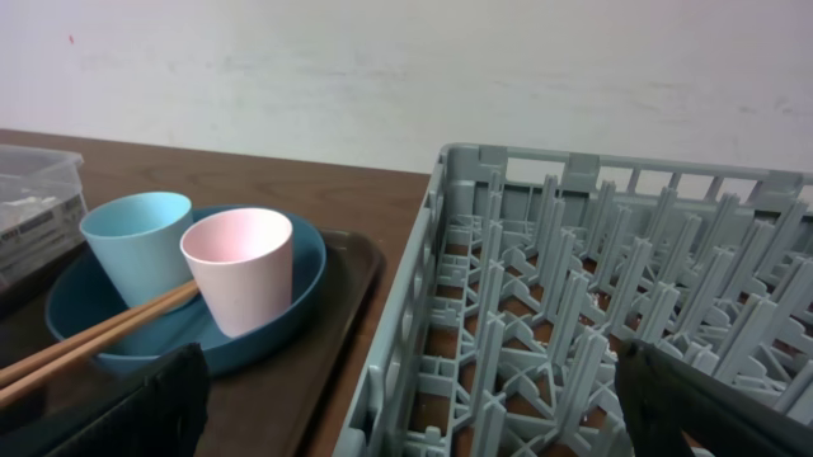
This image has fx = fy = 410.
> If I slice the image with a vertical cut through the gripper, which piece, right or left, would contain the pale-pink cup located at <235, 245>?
Left.
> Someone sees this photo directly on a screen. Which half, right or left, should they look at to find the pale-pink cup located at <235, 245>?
Left.
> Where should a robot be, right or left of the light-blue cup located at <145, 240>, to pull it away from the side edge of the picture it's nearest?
Right.
